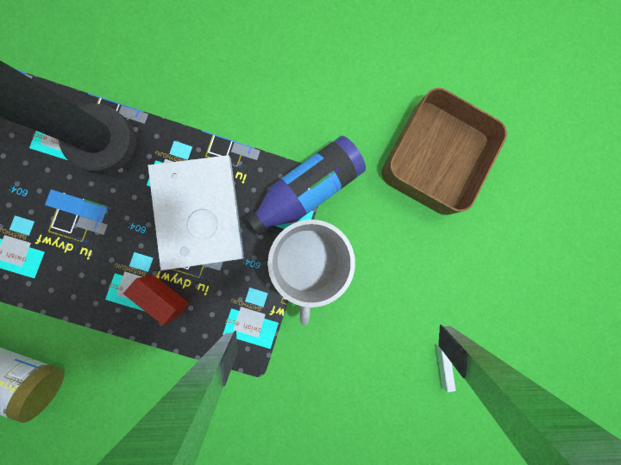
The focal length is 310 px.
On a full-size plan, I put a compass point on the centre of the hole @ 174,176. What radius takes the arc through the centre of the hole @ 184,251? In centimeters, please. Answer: 10.1
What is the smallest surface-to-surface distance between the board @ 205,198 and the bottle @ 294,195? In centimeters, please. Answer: 1.6
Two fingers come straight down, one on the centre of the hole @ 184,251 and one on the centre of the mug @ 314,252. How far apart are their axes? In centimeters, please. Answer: 16.4
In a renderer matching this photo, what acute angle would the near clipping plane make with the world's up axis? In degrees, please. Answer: 85
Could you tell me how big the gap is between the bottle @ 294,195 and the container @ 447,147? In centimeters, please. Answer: 3.2
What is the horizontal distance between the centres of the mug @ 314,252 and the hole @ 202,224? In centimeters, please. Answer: 14.9
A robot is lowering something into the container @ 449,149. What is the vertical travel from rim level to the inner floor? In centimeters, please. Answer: 3.8
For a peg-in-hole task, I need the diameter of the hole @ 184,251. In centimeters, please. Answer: 1.2
